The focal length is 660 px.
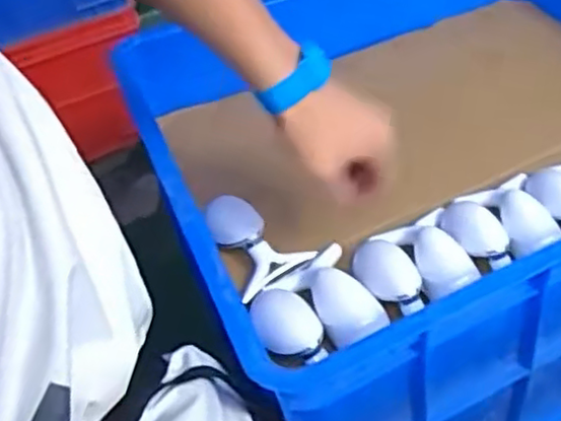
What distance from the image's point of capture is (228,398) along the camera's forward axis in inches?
18.26

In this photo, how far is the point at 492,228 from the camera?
579 mm

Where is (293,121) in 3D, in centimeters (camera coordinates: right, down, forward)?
(1.1, -6.6, 48.3)

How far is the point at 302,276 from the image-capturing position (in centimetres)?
60.0

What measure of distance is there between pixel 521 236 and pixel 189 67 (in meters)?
0.46

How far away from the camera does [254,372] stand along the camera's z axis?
1.471 feet

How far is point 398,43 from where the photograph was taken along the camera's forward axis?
2.809 feet

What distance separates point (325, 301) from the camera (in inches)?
22.34

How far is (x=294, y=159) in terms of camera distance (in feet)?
2.54

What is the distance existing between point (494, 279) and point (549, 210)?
17.2cm

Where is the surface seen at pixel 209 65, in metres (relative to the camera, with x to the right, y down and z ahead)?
(-0.087, -0.187, 0.850)

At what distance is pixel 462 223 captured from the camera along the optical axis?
0.59 metres

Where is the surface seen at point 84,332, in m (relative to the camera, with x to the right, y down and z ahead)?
(-0.096, 0.060, 0.364)

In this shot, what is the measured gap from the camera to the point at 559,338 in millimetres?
568
